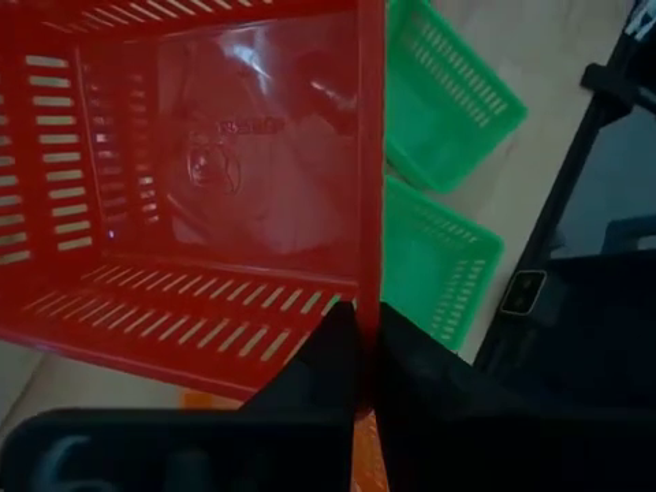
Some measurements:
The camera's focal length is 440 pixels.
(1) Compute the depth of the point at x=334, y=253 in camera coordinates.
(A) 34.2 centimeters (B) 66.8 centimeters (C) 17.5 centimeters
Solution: (C) 17.5 centimeters
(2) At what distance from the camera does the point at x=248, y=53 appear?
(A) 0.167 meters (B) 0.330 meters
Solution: (A) 0.167 meters
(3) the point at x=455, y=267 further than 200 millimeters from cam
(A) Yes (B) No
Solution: (A) Yes
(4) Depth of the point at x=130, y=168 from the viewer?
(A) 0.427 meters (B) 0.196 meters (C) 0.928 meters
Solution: (B) 0.196 meters
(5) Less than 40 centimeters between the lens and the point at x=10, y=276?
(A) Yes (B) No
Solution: (A) Yes
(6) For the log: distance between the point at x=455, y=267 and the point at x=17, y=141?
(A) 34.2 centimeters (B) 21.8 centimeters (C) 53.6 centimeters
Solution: (A) 34.2 centimeters
